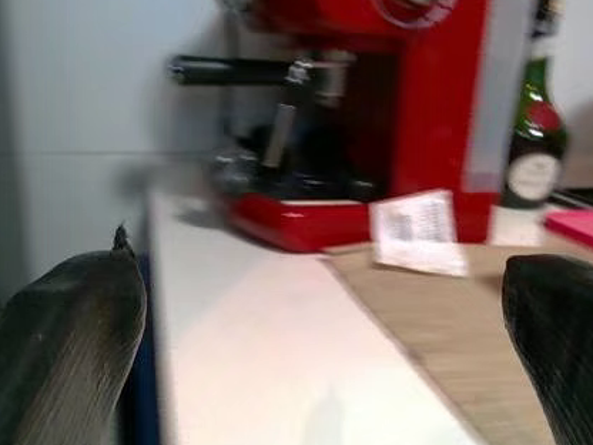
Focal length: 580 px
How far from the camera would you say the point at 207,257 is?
Around 18.2 inches
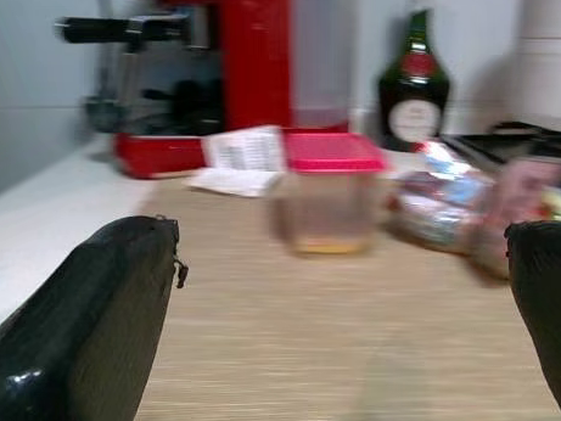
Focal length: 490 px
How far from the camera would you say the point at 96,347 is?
Around 2.6 inches
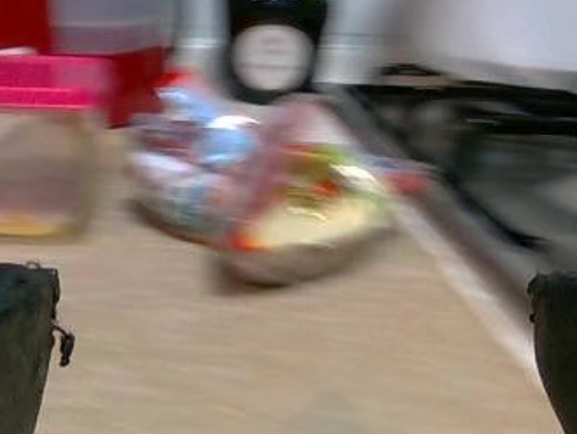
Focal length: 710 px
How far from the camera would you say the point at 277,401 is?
Around 7.8 inches
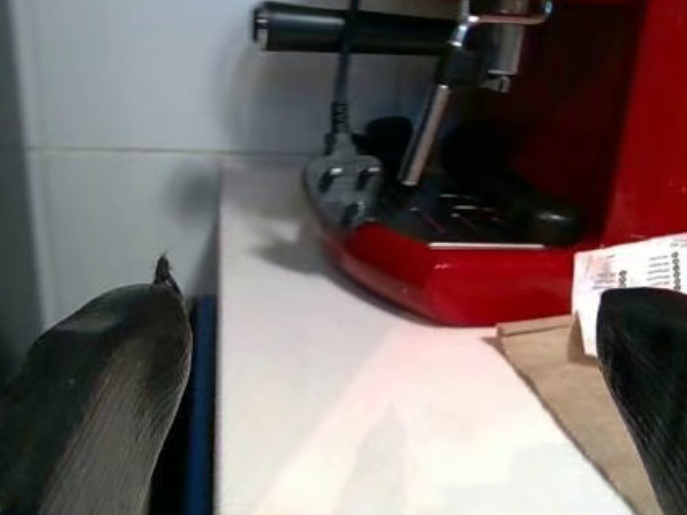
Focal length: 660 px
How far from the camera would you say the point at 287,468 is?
Around 8.9 inches
